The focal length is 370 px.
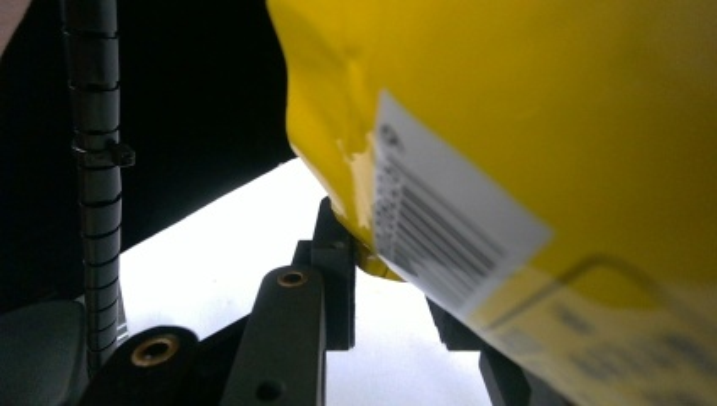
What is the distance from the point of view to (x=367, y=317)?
0.766 ft

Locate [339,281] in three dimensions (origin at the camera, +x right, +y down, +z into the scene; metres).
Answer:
(-0.004, 0.018, 0.084)

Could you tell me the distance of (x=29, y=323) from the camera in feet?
0.71

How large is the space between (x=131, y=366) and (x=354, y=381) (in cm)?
17.4

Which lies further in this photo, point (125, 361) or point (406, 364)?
point (406, 364)

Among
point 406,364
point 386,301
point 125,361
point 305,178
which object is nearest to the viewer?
point 125,361

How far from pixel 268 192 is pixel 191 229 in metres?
0.08

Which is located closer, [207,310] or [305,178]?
[207,310]

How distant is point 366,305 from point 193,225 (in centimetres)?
18.8

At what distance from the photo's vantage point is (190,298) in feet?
0.91

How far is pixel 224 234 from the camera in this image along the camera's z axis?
32.0 centimetres

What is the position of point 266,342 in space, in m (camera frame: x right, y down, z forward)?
(-0.014, 0.022, 0.058)

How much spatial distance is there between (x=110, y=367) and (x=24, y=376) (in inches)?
7.94

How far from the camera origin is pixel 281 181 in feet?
1.16

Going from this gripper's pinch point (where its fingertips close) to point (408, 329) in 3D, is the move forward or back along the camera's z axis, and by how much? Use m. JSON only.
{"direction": "forward", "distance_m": 0.109}

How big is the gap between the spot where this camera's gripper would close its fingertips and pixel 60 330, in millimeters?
219

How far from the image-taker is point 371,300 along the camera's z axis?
0.794 feet

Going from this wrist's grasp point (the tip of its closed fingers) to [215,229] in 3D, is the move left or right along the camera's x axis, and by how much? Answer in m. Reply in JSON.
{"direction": "left", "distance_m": 0.135}

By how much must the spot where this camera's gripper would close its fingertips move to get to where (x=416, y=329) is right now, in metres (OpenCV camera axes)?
(0.027, 0.069, 0.108)

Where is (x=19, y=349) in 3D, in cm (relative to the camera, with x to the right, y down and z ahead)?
(-18.7, 8.1, 20.2)

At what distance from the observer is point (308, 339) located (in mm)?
59

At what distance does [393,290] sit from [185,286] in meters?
0.17

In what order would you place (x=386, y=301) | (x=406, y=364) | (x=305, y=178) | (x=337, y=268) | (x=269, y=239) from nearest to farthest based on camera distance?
(x=337, y=268)
(x=406, y=364)
(x=386, y=301)
(x=269, y=239)
(x=305, y=178)

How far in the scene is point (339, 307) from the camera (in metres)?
0.08

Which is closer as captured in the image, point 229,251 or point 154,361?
point 154,361

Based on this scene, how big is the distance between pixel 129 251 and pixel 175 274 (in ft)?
0.22

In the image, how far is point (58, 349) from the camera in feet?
0.66
